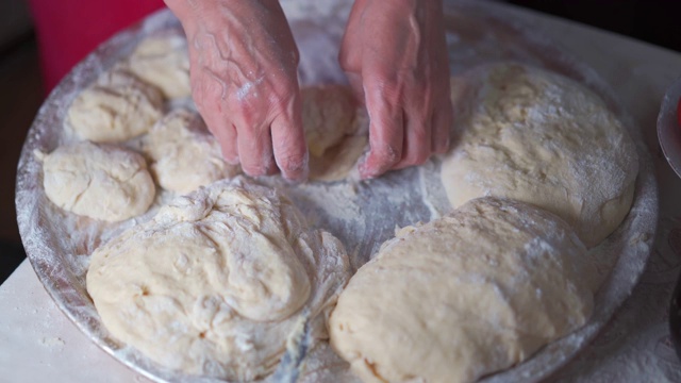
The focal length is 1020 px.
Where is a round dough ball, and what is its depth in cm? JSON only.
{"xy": [542, 148], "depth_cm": 86.9}
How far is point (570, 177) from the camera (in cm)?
85.0
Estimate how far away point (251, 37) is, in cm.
82.6
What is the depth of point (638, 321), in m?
0.826
